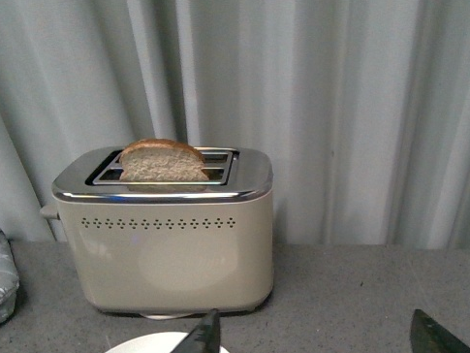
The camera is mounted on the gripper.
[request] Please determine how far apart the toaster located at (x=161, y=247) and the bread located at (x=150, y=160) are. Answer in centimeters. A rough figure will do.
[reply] 10
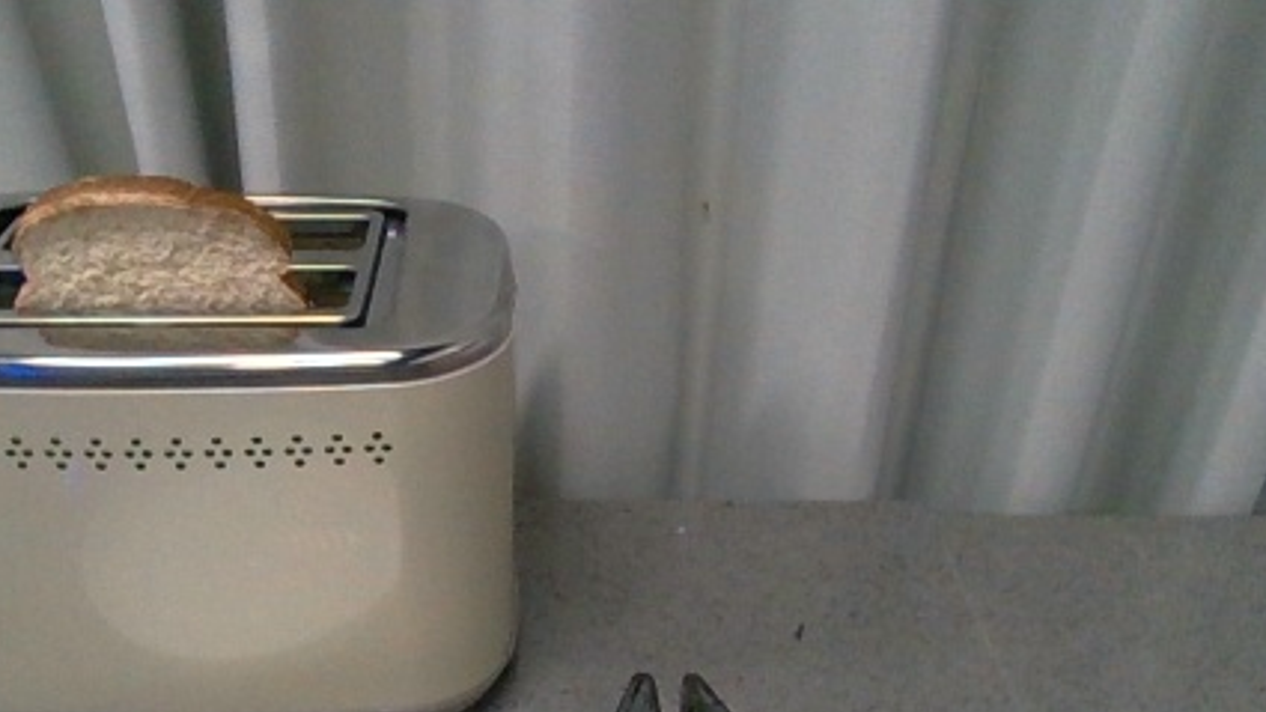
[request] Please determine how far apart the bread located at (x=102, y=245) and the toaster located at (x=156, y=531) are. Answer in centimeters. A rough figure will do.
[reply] 10
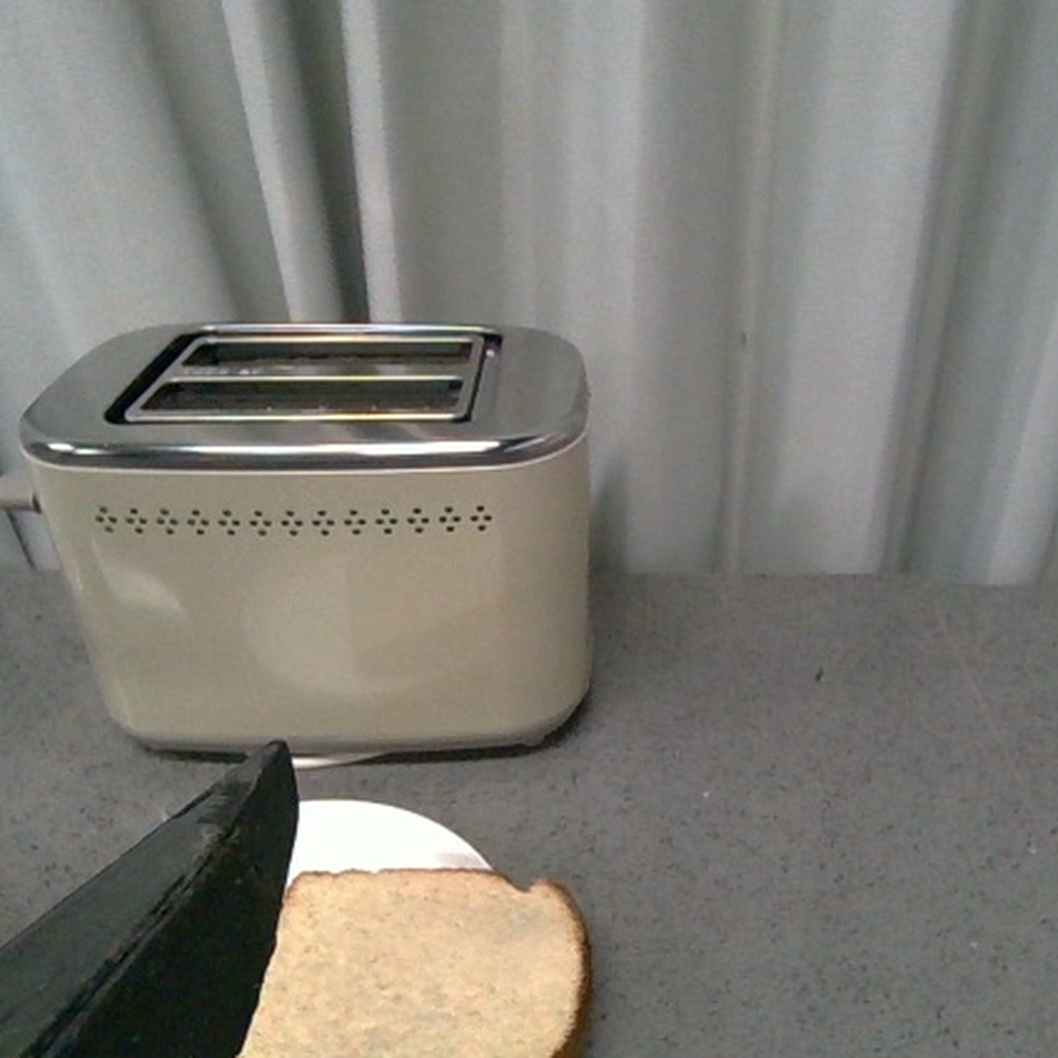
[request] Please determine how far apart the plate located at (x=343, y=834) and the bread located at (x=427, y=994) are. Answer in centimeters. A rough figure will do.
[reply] 11
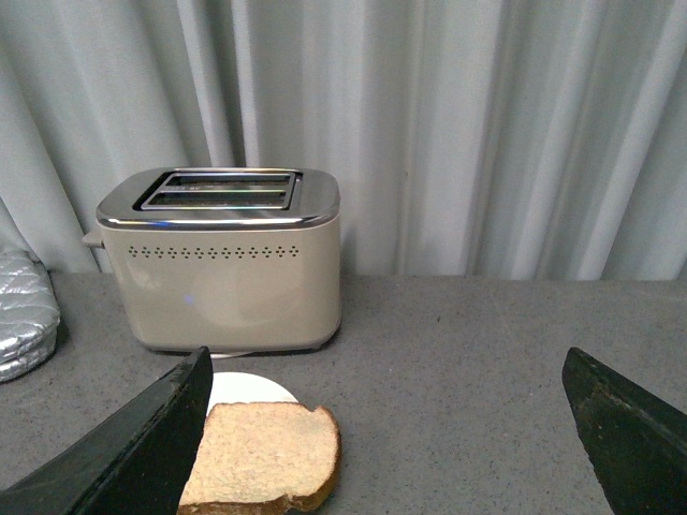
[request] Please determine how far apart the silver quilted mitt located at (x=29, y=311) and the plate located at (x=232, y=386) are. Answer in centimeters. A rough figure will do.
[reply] 28
